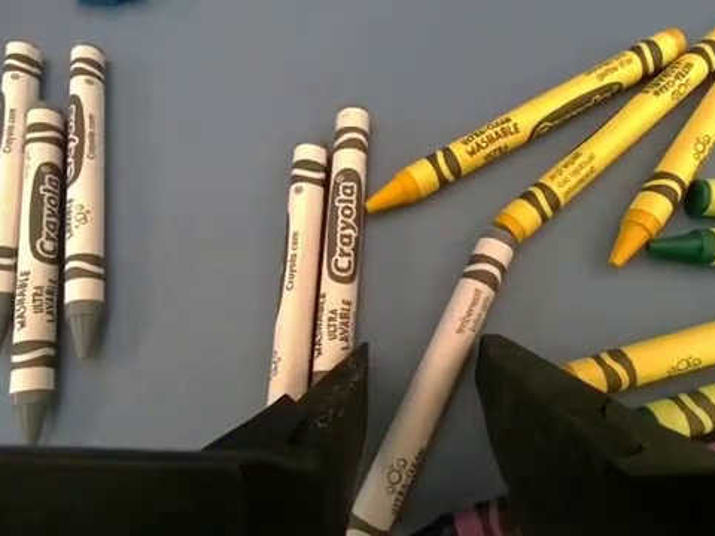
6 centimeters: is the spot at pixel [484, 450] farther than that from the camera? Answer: Yes.
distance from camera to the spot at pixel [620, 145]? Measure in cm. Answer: The depth is 11.3 centimeters.
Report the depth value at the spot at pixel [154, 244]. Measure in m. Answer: It's 0.124 meters away.
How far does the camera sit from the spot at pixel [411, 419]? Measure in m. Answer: It's roughly 0.100 meters from the lens.
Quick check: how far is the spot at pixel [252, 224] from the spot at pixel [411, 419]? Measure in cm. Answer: approx 6.1 centimeters
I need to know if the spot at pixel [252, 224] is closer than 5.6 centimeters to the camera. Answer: No.
